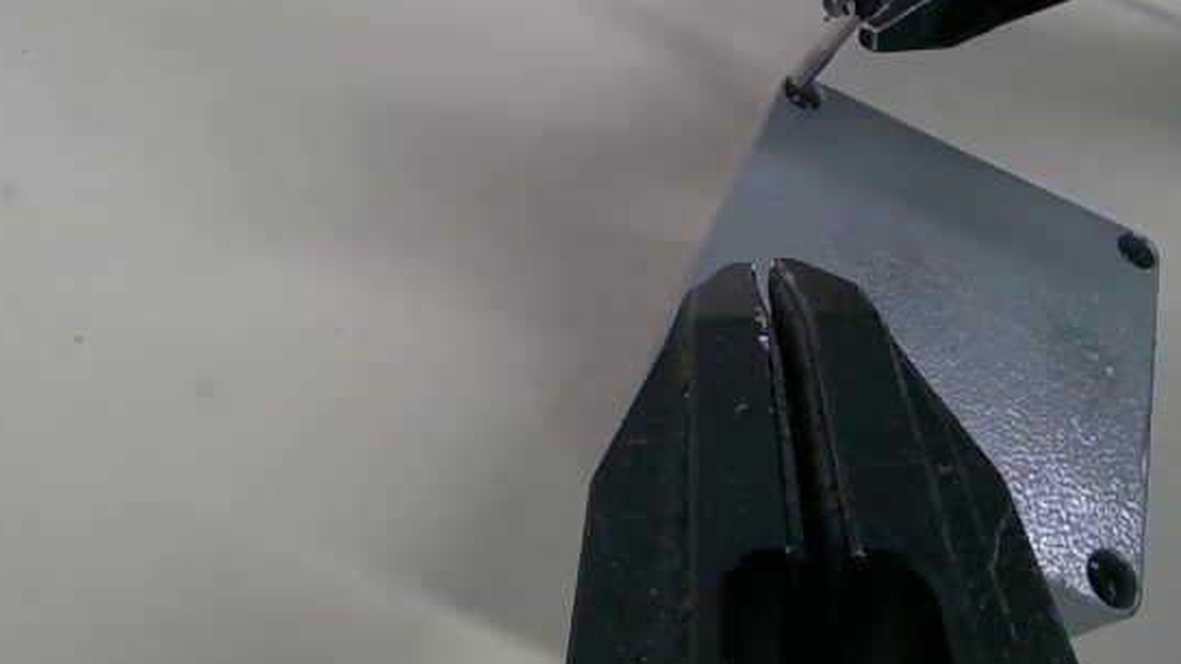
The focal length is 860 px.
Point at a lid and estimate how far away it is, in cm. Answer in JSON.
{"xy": [967, 333], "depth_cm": 13.5}
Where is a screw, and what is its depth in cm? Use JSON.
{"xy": [819, 59], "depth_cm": 14.9}
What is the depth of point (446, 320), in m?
0.17
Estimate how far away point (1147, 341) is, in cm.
14.4
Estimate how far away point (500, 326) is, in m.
0.17
